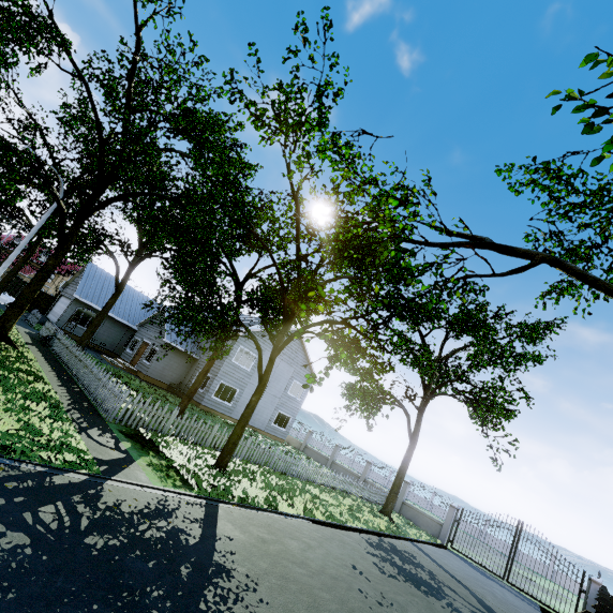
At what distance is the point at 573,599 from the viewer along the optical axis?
29.8 metres

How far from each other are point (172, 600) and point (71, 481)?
3150 mm

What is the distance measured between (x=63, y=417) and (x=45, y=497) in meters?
4.56

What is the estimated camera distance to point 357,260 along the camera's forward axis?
11.7 meters

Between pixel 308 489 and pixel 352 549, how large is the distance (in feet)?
18.1

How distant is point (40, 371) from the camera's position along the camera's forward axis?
12784mm

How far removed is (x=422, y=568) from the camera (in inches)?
503

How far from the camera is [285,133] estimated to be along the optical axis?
854 cm

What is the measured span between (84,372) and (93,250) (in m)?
10.9

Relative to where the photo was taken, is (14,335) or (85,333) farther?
(85,333)

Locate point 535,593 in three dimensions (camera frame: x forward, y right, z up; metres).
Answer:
(20.92, 14.42, -18.12)

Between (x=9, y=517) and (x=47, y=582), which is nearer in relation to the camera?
(x=47, y=582)

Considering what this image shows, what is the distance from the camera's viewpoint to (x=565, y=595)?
29764mm

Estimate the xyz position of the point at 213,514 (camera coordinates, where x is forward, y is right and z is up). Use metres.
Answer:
(7.89, -2.19, -4.93)

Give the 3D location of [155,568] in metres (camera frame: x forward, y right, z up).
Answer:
(4.88, -2.21, -3.85)

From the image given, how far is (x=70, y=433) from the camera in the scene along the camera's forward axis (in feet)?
27.2

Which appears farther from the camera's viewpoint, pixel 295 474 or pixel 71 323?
pixel 71 323

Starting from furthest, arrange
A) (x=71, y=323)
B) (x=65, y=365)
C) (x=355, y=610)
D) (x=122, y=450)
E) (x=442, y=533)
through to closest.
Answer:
(x=71, y=323) > (x=442, y=533) > (x=65, y=365) > (x=122, y=450) > (x=355, y=610)

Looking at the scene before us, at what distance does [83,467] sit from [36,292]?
1180 cm

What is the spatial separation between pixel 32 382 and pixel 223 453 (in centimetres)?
646

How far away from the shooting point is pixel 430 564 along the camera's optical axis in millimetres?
14163

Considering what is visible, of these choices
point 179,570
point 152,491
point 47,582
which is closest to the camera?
point 47,582

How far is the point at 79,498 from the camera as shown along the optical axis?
5707mm
